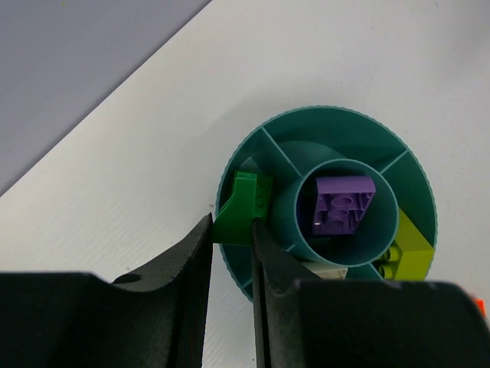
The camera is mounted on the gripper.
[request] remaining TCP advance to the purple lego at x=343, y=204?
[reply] 2.4 cm
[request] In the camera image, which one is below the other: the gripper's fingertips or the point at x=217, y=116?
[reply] the gripper's fingertips
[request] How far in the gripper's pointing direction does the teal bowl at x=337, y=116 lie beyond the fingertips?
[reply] 9.2 cm
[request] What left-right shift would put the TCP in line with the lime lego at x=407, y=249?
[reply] 10.4 cm right
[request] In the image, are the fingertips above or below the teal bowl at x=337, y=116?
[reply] below
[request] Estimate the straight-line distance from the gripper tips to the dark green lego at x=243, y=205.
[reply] 1.3 cm
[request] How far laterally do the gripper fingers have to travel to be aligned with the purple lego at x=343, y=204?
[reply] 6.4 cm right
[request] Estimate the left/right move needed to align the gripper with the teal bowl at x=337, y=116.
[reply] 7.1 cm right
